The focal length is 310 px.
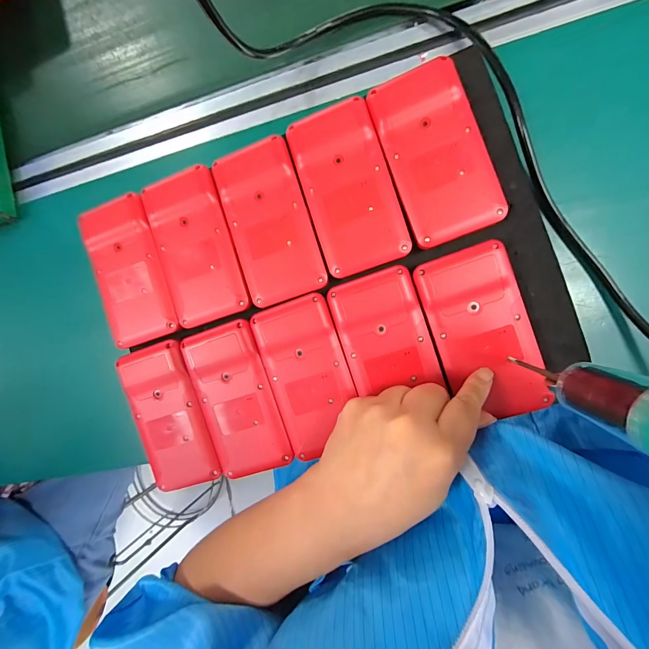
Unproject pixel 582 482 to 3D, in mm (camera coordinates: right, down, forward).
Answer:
(133, 82, 162)

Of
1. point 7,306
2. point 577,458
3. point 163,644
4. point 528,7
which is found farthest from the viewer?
point 7,306

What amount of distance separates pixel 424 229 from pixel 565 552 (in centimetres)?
20.1

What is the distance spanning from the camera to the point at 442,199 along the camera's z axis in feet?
0.714

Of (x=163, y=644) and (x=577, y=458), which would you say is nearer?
(x=577, y=458)

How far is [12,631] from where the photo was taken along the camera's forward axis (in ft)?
1.500

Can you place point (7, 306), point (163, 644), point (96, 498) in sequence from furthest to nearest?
point (96, 498), point (7, 306), point (163, 644)

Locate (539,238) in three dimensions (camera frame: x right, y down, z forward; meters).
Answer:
(0.151, -0.060, 0.220)

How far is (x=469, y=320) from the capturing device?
0.216 m

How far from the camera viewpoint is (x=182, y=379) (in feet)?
0.842

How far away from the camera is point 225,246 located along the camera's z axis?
0.811ft

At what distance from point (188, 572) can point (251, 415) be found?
0.406 ft

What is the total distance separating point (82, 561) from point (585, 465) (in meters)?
0.770

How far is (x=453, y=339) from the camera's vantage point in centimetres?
22.0

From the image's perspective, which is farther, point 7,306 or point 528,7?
point 7,306

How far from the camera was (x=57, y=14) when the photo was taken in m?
0.336

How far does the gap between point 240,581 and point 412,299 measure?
224mm

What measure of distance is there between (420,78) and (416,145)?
0.044 m

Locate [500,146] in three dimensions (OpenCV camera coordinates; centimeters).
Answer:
(12.6, -12.8, 22.5)

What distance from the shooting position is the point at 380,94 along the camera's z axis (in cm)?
22.0

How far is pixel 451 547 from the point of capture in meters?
0.177

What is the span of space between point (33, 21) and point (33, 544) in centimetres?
72.1
